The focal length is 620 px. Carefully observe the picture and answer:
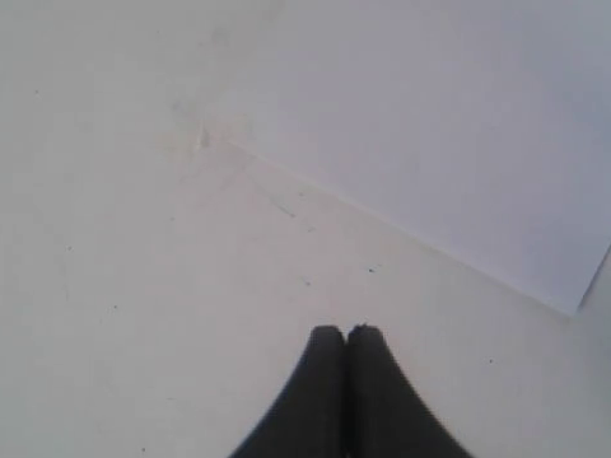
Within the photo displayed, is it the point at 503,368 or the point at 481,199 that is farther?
the point at 481,199

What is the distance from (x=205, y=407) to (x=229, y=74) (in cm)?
17.9

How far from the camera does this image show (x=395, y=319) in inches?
10.94

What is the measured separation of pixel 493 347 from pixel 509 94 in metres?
0.12

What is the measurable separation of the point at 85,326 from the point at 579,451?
23.1 centimetres

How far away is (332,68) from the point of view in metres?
0.34

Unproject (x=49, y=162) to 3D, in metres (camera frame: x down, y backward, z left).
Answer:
(-0.038, -0.366, 0.146)

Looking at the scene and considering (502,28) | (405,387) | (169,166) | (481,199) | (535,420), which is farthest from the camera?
(169,166)

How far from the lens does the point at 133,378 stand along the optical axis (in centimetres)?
30.3

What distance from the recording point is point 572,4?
307 mm

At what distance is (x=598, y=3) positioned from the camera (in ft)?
0.99

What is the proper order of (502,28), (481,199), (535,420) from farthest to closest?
(502,28)
(481,199)
(535,420)

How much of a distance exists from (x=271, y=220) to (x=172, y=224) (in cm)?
5.4

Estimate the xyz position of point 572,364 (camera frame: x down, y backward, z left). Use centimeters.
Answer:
(5.5, -25.1, -10.7)

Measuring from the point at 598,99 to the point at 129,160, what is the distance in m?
0.24

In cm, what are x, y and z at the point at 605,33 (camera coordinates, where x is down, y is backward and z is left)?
(-9.5, -29.7, -14.6)

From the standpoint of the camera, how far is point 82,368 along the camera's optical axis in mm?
313

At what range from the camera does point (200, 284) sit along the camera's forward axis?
1.019 ft

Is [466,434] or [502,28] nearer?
[466,434]

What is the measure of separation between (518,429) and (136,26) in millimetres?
309

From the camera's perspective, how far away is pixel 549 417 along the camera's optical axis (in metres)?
0.25

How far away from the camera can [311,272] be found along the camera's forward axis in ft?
0.97
